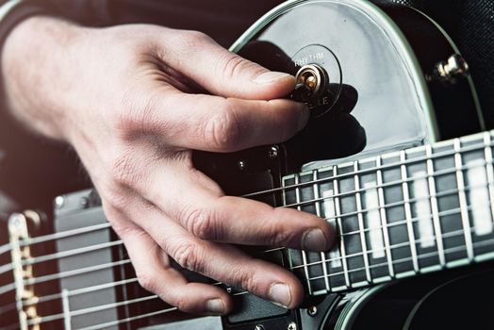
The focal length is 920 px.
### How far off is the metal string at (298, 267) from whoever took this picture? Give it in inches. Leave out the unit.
17.0

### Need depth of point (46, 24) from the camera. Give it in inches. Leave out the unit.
23.4

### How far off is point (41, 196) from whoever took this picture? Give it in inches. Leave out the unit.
22.5

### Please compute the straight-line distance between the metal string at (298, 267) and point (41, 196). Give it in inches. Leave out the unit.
8.2

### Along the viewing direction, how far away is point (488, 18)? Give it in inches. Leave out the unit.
17.5

